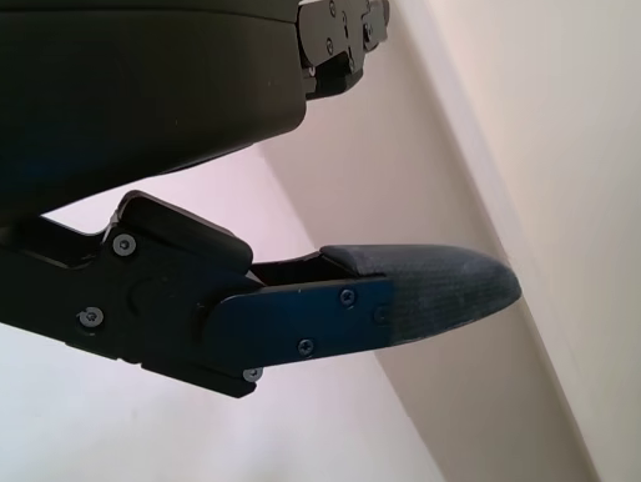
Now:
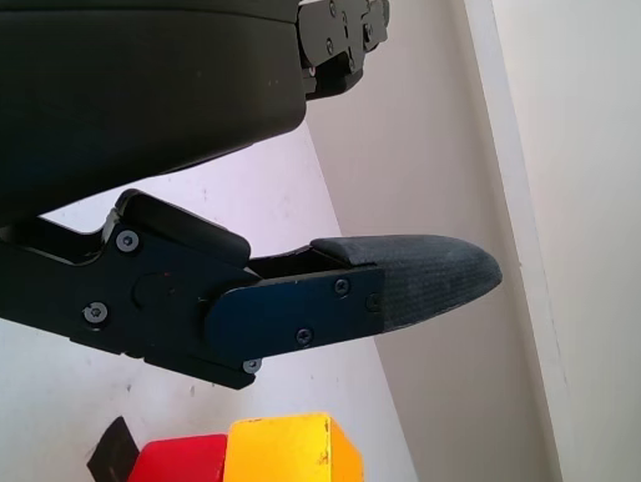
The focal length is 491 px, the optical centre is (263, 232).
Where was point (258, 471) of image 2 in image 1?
out of view
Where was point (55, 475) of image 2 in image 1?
out of view
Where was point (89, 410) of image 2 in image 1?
out of view
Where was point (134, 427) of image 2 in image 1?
out of view
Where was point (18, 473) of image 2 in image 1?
out of view
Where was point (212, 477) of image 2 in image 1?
out of view
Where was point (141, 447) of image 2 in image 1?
out of view
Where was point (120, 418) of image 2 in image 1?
out of view
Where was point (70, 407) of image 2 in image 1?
out of view
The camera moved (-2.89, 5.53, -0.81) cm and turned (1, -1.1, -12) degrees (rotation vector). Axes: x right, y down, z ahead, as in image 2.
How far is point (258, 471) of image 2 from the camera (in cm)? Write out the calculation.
Same point in image 1: out of view, so can't triangulate
Estimated depth ≈ 18.5 cm
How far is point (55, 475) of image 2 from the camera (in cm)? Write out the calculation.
Same point in image 1: out of view, so can't triangulate
Estimated depth ≈ 17.7 cm
